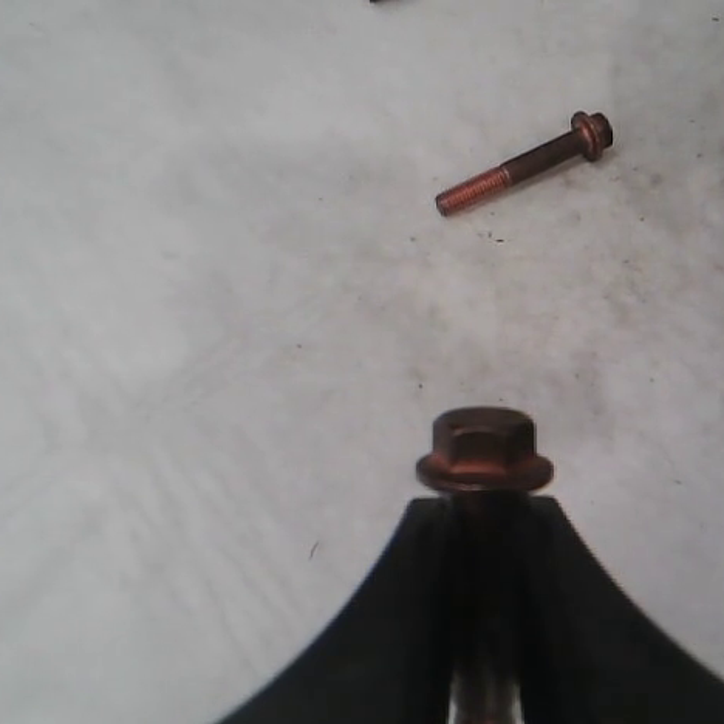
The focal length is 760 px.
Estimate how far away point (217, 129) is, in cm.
28.4
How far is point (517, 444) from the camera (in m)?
0.107
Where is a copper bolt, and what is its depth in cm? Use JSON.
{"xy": [486, 452], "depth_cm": 10.6}
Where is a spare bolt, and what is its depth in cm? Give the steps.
Location: (525, 163)
Opposite edges: (454, 214), (608, 124)
Size in the image = √((608 − 454)² + (214 − 124)²) = 178 px
True size ≈ 6.7 cm
Depth = focal length × true size / size in the image = 760 × 6.7 / 178 = 28.6 cm
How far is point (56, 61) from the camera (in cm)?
28.4
